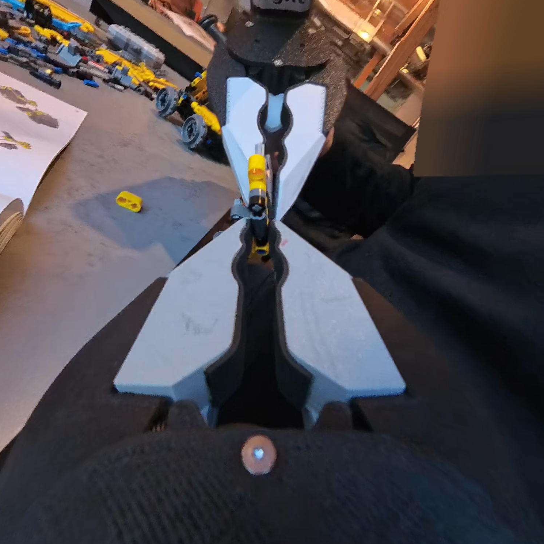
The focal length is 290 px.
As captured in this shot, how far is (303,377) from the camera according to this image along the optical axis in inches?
2.82

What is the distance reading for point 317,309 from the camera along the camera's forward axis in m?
0.085

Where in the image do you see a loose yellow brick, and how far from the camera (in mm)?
[128,201], 185 mm

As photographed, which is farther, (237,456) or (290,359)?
(290,359)

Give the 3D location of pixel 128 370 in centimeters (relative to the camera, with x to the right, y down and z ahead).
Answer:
(-3.3, 2.2, 6.8)

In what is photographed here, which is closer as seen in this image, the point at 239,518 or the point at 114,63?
the point at 239,518

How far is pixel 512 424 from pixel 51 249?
20.6 centimetres

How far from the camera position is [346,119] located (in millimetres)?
1281

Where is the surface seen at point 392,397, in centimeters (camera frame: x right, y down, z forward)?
(2.5, 2.6, 6.6)

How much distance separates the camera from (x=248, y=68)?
186mm

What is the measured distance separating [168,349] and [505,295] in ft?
0.508

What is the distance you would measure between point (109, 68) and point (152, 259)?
38.2 cm

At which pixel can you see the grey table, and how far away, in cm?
[93, 263], 14.2 cm

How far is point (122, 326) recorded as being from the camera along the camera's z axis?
3.06 inches

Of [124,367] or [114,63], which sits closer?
[124,367]

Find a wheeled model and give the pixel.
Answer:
[188,115]

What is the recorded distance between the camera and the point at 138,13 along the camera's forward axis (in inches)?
25.54

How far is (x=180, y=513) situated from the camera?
0.046 m

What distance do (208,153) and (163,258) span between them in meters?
0.246

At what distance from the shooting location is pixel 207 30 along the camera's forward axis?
0.860m
